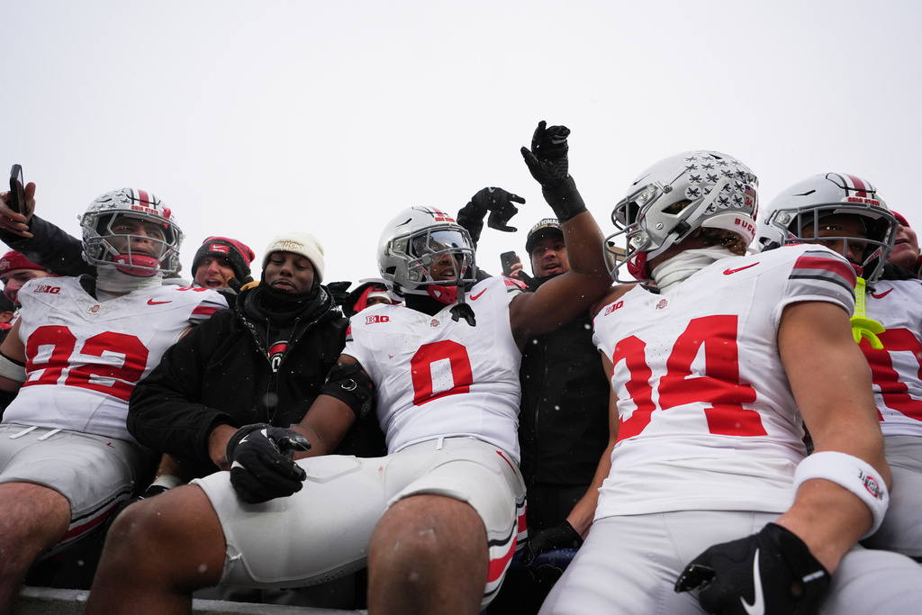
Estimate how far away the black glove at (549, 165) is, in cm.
112.0
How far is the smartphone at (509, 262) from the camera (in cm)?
200.0
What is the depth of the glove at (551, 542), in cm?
112.0
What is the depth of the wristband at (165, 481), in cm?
120.0
